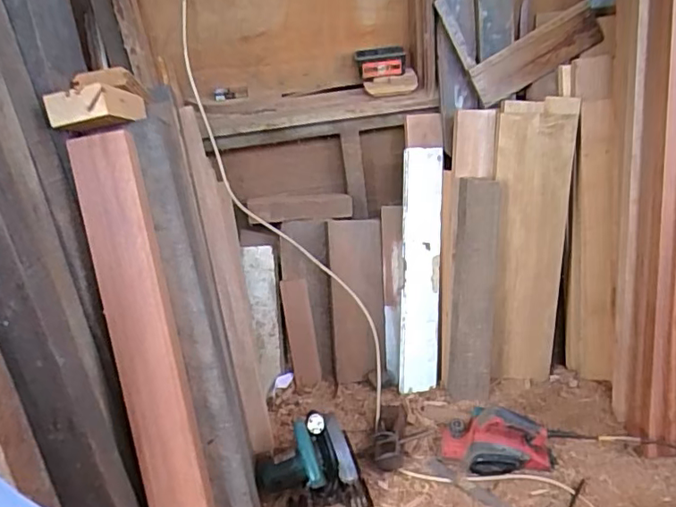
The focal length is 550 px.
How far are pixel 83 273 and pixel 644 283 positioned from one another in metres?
1.281

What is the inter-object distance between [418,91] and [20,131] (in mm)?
1016

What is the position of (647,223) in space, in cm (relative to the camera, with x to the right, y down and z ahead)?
(79.0, -7.7, 137.6)

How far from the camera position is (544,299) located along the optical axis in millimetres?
1564

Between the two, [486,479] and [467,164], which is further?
[467,164]

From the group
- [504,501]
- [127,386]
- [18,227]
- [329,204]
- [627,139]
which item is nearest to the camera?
[18,227]

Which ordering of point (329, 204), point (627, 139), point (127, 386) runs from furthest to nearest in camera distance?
point (329, 204)
point (627, 139)
point (127, 386)

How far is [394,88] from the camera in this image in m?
1.512

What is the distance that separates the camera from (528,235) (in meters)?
1.530

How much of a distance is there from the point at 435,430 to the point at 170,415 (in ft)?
2.310

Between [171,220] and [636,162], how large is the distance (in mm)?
1153

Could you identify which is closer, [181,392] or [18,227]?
[18,227]

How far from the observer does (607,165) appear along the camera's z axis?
1502 mm

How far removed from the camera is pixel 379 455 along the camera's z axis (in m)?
1.370

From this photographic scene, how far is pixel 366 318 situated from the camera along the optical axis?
160.5 centimetres

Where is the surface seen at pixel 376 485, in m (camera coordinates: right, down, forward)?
(0.093, 0.565, 1.338)

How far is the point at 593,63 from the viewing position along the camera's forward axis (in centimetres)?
153.1

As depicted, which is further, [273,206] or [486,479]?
[273,206]

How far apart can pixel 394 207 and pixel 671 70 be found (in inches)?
30.22

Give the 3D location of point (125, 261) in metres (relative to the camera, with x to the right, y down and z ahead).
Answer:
(-0.388, 0.015, 1.025)

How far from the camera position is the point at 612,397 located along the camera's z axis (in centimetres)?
149.4

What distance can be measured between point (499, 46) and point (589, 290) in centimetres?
76.5

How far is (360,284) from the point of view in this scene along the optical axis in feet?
5.442
